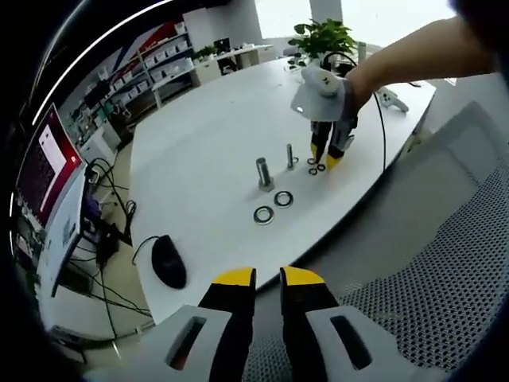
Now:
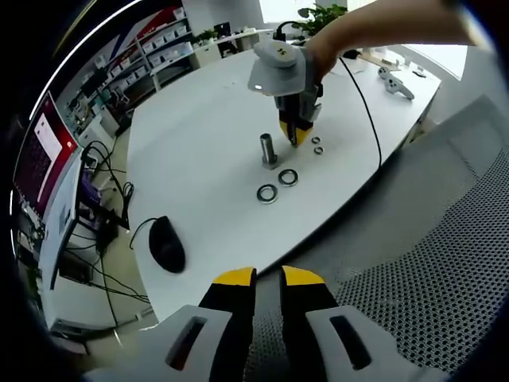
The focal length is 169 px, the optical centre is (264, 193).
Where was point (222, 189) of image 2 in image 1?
[221, 211]
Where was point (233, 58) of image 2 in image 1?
[235, 75]
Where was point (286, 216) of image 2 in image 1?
[282, 237]
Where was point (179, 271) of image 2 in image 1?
[180, 287]
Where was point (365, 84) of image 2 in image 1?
hidden
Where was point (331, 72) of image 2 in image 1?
hidden
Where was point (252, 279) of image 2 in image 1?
on the gripper
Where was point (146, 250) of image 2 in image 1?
[149, 266]
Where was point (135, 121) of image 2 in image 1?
[137, 137]
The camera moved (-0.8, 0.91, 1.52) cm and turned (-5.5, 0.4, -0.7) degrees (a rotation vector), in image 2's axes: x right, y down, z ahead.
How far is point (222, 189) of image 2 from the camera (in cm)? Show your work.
Match in image 1: (221, 211)
Lens distortion: small
Corrected for the turn = (221, 211) rotated by (5.5, -0.4, 0.7) degrees = (220, 194)
Shift in y = 194 - 189 = 5 px, too small to triangulate
Depth: about 30.4 cm
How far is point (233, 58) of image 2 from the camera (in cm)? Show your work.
Match in image 1: (235, 75)
Lens distortion: too large to triangulate
Depth: about 82.9 cm
